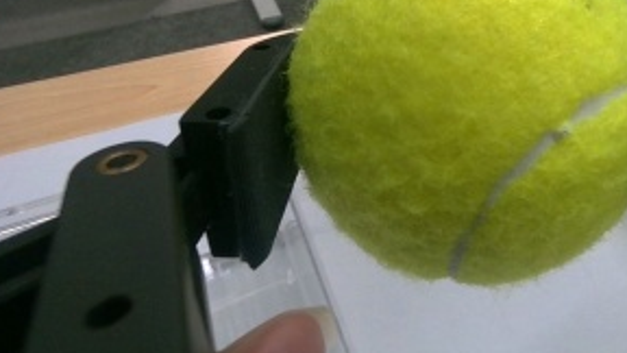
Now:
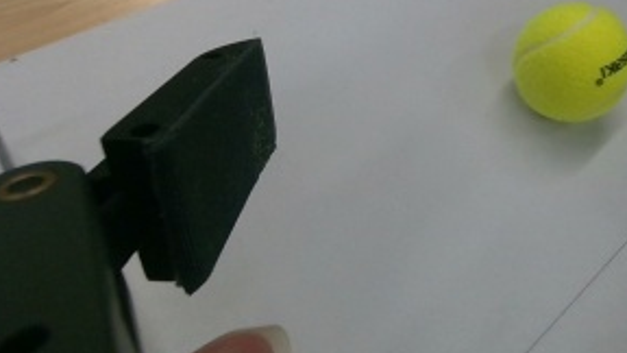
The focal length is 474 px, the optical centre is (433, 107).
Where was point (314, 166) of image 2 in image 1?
hidden
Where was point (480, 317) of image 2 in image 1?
out of view
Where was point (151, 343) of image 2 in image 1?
[327, 340]
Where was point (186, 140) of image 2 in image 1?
on the gripper
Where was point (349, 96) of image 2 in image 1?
hidden
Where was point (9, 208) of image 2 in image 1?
on the gripper
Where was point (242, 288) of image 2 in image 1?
[398, 313]
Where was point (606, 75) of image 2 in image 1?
out of view
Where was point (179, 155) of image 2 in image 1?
on the gripper
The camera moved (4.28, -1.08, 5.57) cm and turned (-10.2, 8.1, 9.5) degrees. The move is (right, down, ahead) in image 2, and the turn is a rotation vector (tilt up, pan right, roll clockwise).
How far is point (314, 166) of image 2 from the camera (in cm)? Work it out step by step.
Same point in image 1: hidden, so can't triangulate
Depth by eye ≈ 24.5 cm
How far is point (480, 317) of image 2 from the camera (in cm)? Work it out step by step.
Same point in image 1: out of view, so can't triangulate
Depth by eye ≈ 20.8 cm
